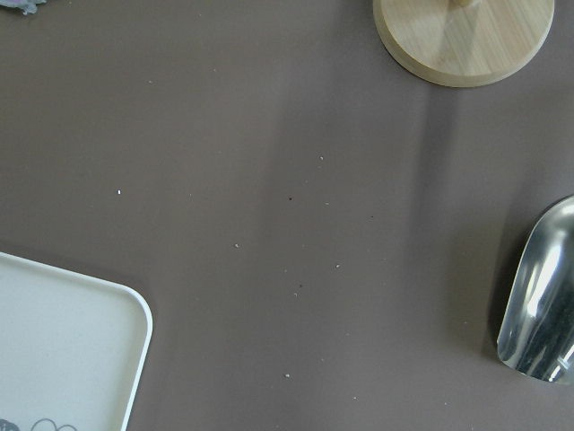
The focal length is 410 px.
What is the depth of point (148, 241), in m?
0.35
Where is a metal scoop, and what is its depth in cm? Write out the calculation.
Pixel: (534, 341)
Endpoints: (535, 226), (535, 377)
Size in the image = 377 - 226 = 151 px
Actual size ~ 11.2 cm
Depth = focal length * actual size / size in the image = 410 * 11.2 / 151 = 30.4 cm
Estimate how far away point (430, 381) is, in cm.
32.4
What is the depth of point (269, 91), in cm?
36.4
